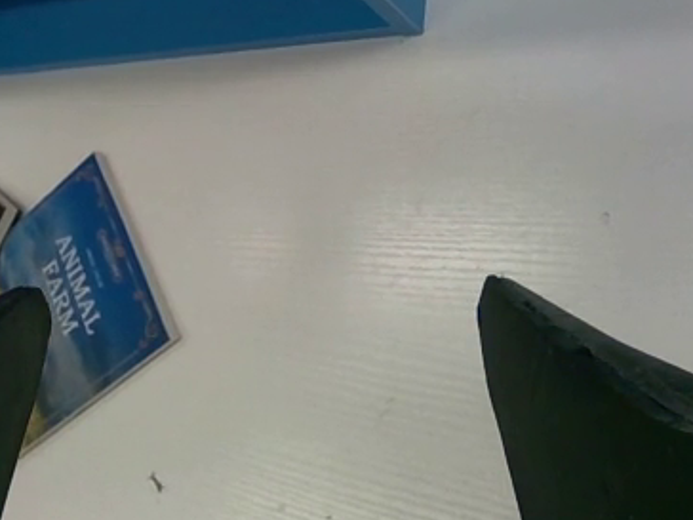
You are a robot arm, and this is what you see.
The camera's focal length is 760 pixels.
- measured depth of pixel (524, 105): 36.7 cm
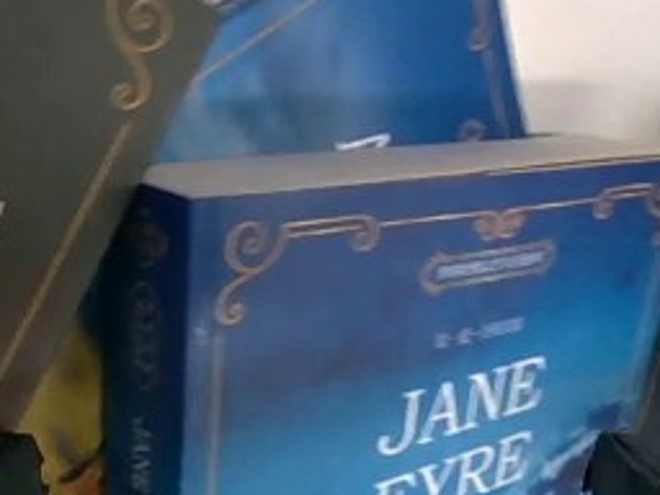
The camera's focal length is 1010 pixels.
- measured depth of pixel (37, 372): 15.7 cm
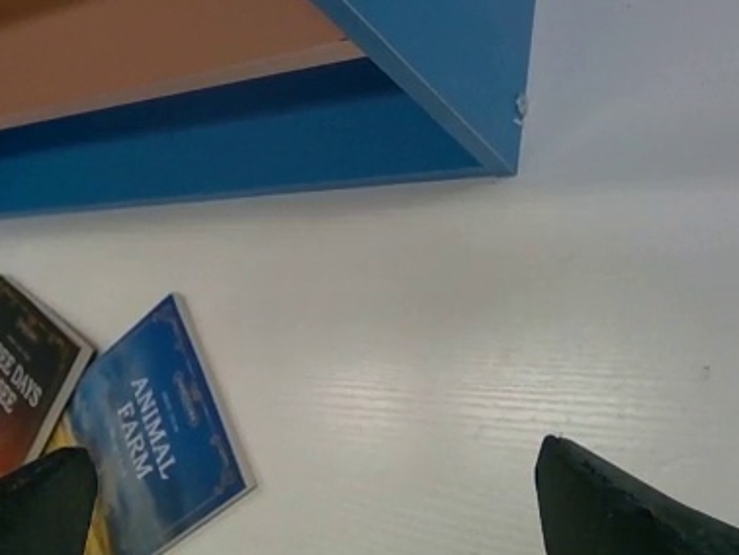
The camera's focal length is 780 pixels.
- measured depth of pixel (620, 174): 37.3 cm
